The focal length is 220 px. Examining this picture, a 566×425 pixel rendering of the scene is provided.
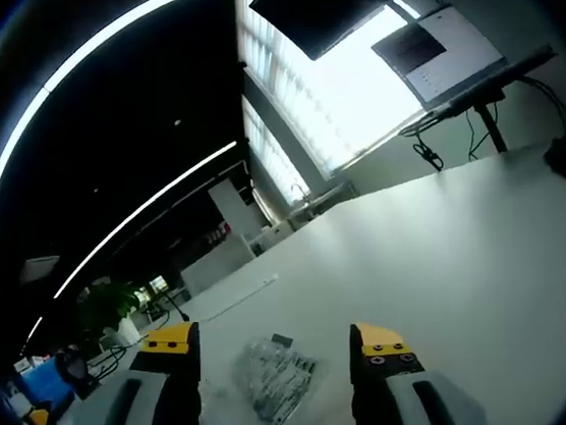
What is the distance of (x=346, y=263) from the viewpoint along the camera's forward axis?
302 mm

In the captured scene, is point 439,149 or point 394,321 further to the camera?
point 439,149

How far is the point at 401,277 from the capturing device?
17.9 centimetres

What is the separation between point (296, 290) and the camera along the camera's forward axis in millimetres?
317

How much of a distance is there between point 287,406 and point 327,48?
0.685 meters

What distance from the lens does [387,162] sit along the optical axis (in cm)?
116.7

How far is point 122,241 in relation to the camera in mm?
4001

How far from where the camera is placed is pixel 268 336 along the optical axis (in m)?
0.222

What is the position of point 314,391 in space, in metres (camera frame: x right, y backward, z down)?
(0.021, -0.108, 0.121)

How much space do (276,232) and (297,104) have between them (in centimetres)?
177.9

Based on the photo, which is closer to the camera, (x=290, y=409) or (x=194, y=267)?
(x=290, y=409)

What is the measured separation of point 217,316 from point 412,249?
0.413 meters

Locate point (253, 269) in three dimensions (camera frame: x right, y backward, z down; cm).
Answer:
(-10.3, -74.1, 20.1)

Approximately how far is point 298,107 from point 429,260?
2045 millimetres

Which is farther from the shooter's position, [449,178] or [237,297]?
[237,297]

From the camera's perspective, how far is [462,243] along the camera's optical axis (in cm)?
14.8

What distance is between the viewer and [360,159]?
4.618 feet

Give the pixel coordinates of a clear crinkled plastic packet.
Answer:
(276, 377)
